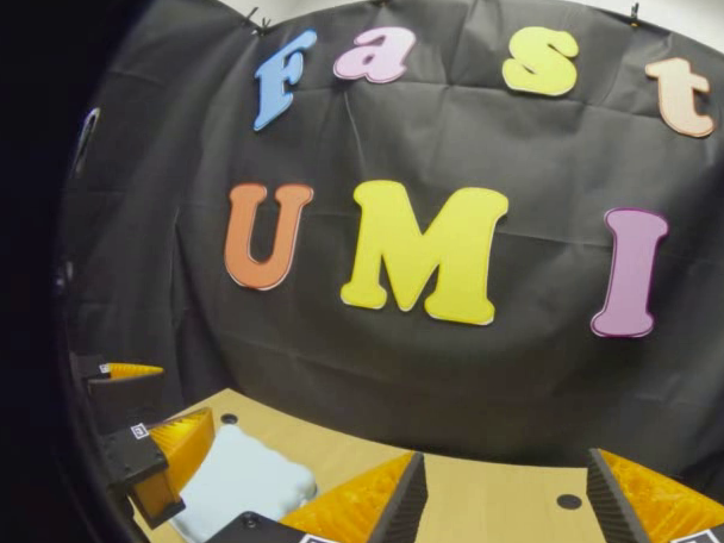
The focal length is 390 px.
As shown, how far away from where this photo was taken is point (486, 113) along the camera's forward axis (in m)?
0.775

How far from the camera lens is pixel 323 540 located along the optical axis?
0.077m

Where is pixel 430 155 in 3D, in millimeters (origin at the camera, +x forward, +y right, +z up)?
(806, 139, 300)

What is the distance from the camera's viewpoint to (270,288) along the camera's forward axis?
1.029 meters

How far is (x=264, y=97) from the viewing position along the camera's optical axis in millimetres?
1099

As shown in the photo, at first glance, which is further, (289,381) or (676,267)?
(289,381)

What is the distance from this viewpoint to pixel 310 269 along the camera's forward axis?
3.135ft

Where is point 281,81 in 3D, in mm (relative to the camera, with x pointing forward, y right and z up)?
(1070, -332, 683)

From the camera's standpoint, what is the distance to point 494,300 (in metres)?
0.723

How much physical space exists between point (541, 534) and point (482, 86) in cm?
111.2

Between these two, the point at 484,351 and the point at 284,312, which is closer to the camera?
the point at 484,351

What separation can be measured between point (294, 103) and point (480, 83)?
1.820 feet

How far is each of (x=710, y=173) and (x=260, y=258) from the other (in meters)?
1.222

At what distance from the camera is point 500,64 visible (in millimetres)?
753

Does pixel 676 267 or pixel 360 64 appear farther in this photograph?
pixel 360 64

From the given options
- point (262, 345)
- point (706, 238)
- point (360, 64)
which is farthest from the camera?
point (262, 345)

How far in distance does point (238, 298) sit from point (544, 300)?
2.824 ft

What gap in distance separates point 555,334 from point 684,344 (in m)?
0.357

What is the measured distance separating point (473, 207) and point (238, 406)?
2.979ft

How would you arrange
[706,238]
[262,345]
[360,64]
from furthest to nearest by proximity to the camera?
[262,345] → [360,64] → [706,238]

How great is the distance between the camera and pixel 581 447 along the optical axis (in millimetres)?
681

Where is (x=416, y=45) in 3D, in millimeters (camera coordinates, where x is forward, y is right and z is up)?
(852, 75, 699)

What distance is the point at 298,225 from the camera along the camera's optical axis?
0.991 metres
